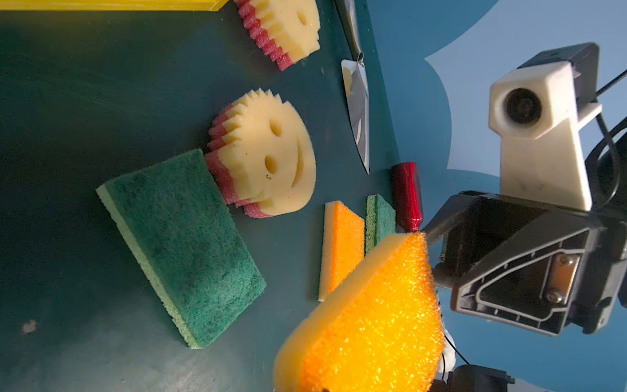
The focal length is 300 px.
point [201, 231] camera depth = 20.5 cm
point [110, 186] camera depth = 16.6 cm
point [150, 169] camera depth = 18.6 cm
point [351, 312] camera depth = 10.6 cm
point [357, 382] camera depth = 10.0 cm
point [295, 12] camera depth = 33.1 cm
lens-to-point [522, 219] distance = 19.2 cm
